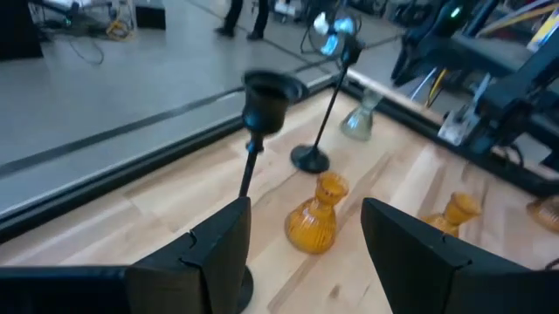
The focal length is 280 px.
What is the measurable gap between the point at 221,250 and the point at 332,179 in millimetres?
264

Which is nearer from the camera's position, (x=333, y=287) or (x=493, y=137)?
(x=333, y=287)

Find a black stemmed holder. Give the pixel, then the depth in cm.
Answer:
[261,104], 14.3 cm

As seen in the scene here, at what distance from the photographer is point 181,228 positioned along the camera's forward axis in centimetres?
33.2

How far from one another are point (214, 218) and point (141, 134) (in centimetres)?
177.8

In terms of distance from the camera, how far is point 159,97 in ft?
6.510

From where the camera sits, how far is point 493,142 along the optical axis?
58.8 centimetres

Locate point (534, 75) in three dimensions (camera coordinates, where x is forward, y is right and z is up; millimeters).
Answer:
(511, 462, 154)

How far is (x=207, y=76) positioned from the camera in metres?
2.377

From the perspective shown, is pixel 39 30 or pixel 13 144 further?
pixel 39 30

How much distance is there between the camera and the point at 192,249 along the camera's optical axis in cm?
6.5

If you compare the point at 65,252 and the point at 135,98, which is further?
the point at 135,98

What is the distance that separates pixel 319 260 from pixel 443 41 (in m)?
0.347

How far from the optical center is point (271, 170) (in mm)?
447

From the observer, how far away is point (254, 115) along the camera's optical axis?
0.149 m

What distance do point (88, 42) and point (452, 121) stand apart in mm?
2751

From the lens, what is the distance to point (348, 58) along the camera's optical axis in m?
0.368

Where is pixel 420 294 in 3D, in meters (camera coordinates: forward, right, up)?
(0.070, 0.035, -0.034)
